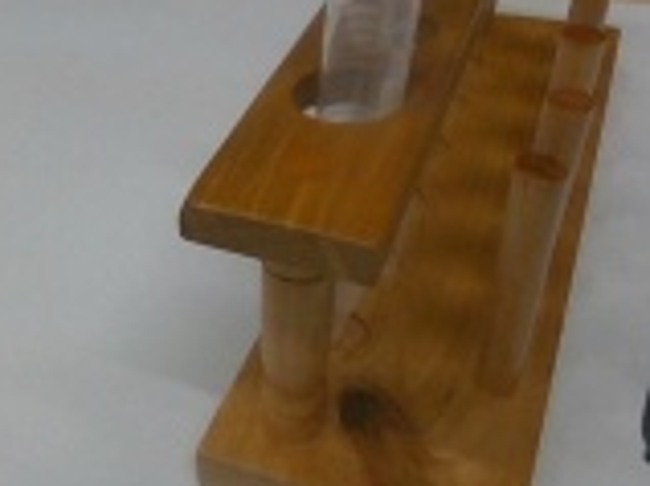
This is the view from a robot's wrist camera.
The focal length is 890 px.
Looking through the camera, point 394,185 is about 158 millimeters away.
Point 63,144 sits 319 millimeters from the camera.
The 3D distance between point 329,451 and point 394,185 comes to 71 millimeters.
